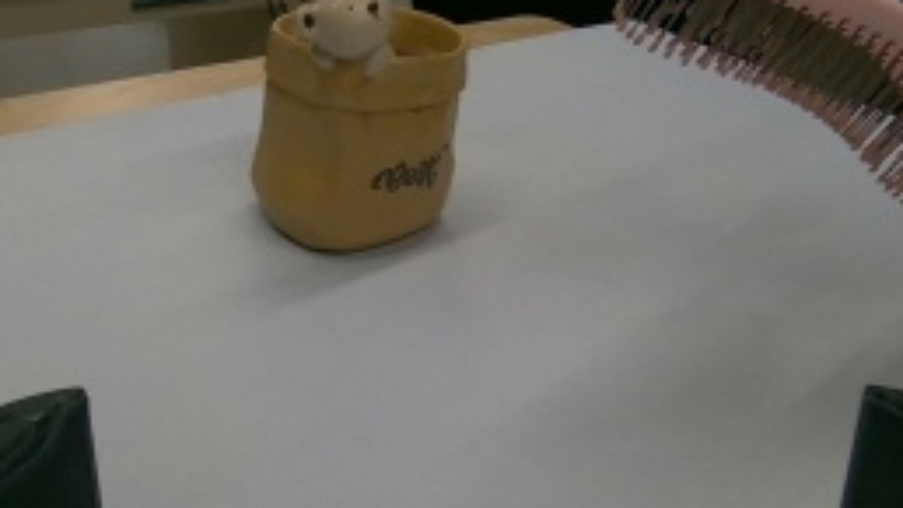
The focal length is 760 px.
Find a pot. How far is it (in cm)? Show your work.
Position in the image: (355, 120)
Edges: (264, 94), (455, 118)
Span in pixels = sqrt((455 - 264)**2 + (118 - 94)**2) = 193 px
True span ~ 7.5 cm
Distance from the camera = focal length * true span / span in pixels = 760 * 7.5 / 193 = 29.5 cm
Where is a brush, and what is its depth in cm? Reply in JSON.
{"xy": [817, 57], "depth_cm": 19.5}
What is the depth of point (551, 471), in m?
0.231
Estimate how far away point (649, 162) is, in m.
0.418
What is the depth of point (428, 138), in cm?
29.5
